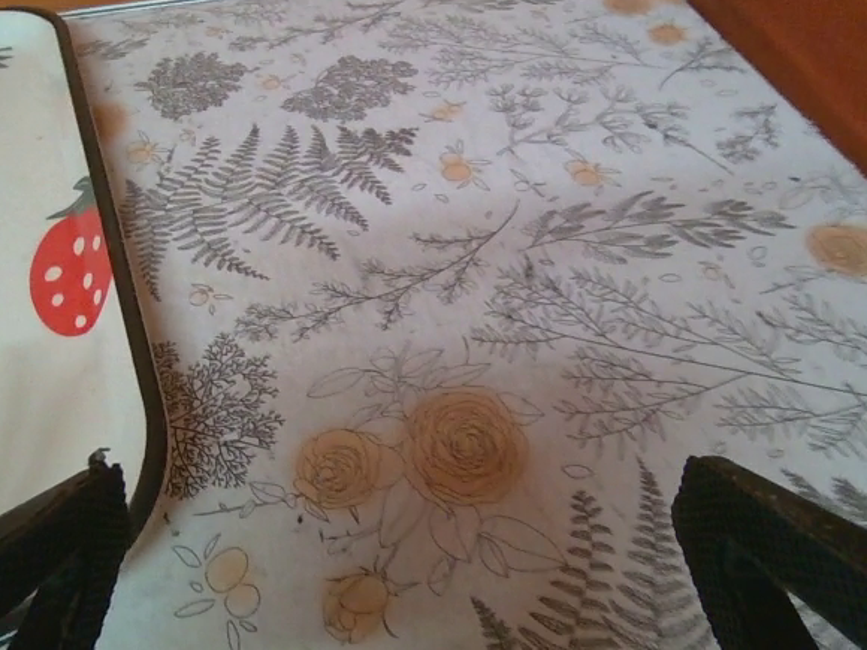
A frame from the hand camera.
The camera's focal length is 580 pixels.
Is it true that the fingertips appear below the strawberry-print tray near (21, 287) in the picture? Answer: yes
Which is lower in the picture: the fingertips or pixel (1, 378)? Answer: the fingertips
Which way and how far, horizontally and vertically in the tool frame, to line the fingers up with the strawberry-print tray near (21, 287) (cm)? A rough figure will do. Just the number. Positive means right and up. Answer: [-15, -3]
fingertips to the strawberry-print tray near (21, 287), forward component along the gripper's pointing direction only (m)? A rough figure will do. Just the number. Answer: 0.13
